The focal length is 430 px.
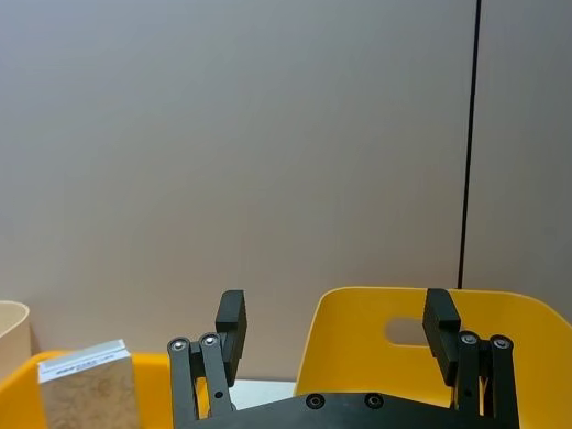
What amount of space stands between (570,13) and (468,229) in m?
0.205

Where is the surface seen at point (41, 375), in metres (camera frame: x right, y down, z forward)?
(-0.171, 0.113, 0.309)

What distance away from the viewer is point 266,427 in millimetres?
115

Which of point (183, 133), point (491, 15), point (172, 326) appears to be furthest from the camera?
point (172, 326)

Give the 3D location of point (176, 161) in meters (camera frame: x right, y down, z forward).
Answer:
(-0.107, -0.052, 0.431)

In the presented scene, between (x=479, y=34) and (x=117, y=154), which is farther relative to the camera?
(x=117, y=154)

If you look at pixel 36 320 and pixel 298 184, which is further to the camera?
pixel 36 320

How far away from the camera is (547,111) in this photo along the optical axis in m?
0.374

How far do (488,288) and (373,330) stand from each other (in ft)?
0.403

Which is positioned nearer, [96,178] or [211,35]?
[211,35]

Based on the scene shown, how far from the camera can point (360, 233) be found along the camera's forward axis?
0.423 meters

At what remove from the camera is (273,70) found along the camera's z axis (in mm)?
400

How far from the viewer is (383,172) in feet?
1.333

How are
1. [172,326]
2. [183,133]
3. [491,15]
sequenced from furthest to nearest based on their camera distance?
1. [172,326]
2. [183,133]
3. [491,15]

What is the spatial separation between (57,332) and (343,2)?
0.462 metres

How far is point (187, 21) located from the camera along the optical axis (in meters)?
0.401

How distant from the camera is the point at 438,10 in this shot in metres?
0.369

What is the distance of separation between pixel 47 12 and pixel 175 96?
14.2 centimetres

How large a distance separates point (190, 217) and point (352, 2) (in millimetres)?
253

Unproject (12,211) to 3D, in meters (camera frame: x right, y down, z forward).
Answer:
(-0.289, -0.003, 0.470)

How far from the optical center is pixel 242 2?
390 mm

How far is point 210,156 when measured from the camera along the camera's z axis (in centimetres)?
42.6

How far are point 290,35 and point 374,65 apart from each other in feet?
0.263
